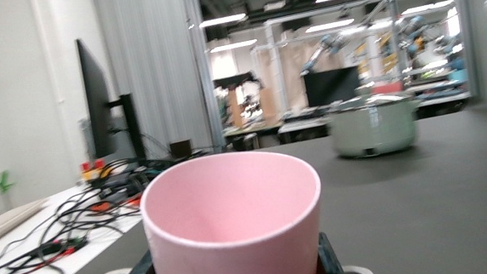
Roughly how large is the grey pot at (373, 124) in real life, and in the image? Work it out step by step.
Real size ≈ 23.8 cm
Edge pixels: (328, 124), (416, 124)
Size in pixels = 416 - 328 = 88 px
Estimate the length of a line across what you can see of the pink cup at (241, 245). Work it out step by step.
Real size ≈ 5.6 cm
Edge pixels: (149, 245), (317, 245)
Size in pixels = 317 - 149 = 168 px
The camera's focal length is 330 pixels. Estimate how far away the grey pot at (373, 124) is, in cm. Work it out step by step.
Depth = focal length * real size / size in pixels = 330 * 23.8 / 88 = 89.2 cm
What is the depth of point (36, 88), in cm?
224.7
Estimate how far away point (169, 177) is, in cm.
13.1
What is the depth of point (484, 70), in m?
1.341
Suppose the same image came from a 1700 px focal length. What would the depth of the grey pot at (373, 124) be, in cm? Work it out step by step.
Depth = focal length * real size / size in pixels = 1700 * 23.8 / 88 = 459.8 cm
